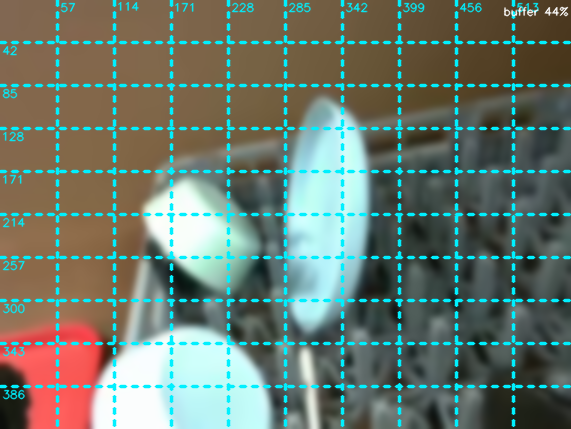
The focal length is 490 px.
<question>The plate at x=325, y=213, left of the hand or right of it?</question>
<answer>Right</answer>
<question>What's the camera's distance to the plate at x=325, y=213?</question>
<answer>43.8 cm</answer>
